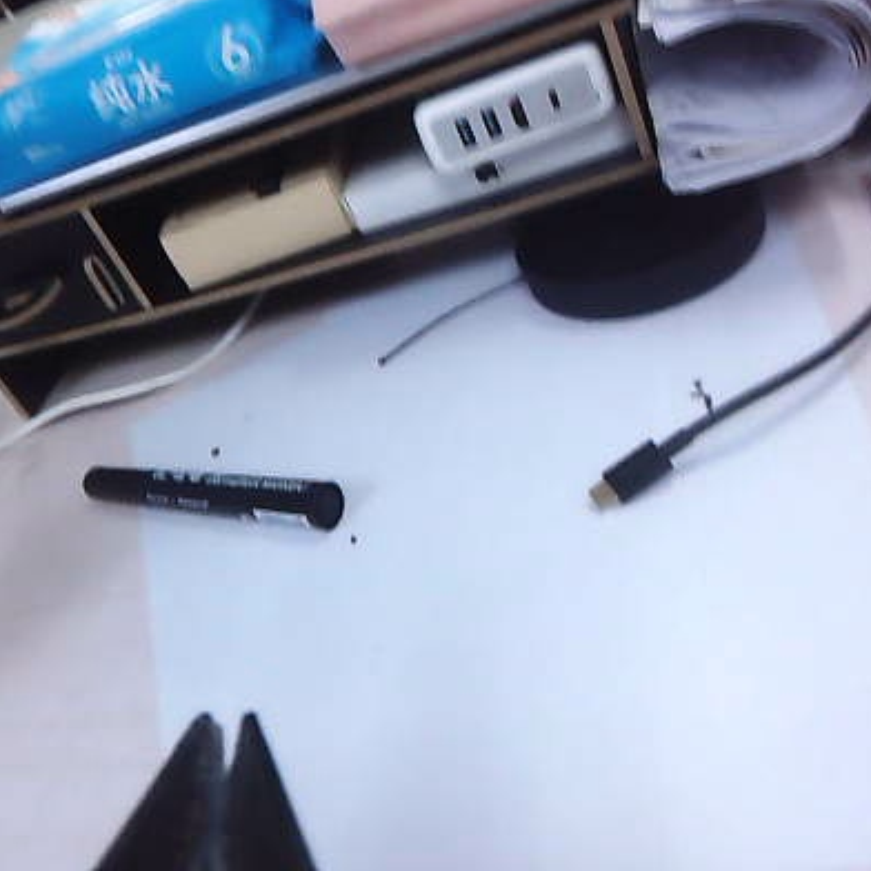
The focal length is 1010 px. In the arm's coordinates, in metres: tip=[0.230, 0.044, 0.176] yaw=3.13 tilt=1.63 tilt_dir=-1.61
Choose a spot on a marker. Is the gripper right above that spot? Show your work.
Marker: at (216, 501)
Spot straight below the gripper: below the image
Offset right in the image ≈ -0.105 m
Offset up in the image ≈ 0.248 m
Image right, in the arm's axes = (cos(yaw), sin(yaw)) = (cos(3.13), sin(3.13)) = (-1.000, 0.012)
Image up, in the arm's axes = (-sin(yaw), cos(yaw)) = (-0.012, -1.000)
Move = offset right * image right + offset up * image up = -0.105 * (-1.000, 0.012) + 0.248 * (-0.012, -1.000) = (0.102, -0.249) m
Target = tip + move = (0.230, 0.044) + (0.102, -0.249) = (0.332, -0.205) m
Length of the move = sqrt(0.102^2 + (-0.249)^2) = 0.269 m
Lined up (within 0.02 m)? 0.269 >= 0.02, so no
